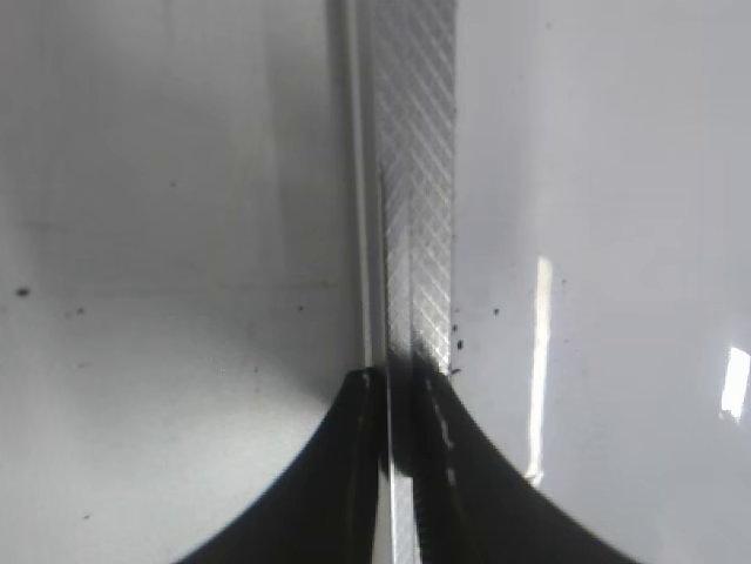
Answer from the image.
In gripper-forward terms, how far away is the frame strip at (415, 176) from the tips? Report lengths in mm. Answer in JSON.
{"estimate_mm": 5}
